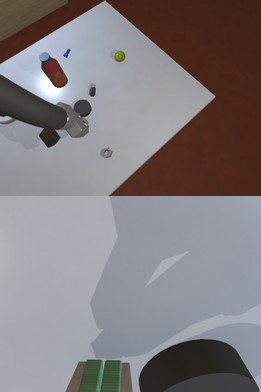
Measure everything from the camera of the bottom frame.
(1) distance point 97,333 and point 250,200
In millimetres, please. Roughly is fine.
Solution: 75 mm
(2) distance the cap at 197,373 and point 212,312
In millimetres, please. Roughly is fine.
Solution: 26 mm
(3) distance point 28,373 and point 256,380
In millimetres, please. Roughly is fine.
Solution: 125 mm
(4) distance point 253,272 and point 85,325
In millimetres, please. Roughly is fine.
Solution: 70 mm
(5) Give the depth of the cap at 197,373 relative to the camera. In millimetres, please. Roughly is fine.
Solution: 100 mm
